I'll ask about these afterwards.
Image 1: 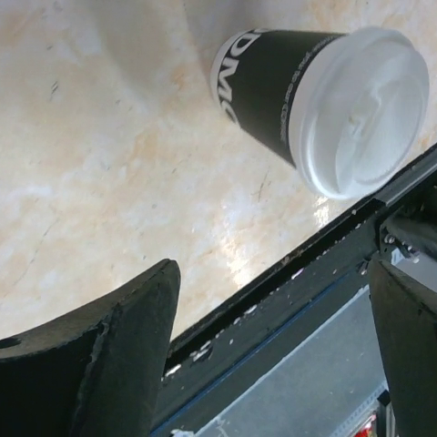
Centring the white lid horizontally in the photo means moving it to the left.
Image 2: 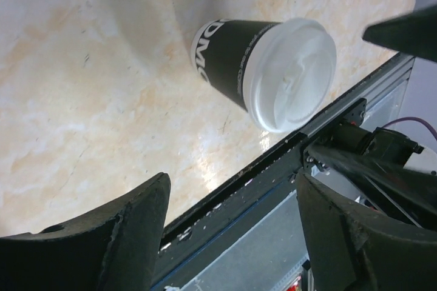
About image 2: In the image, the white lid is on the right.
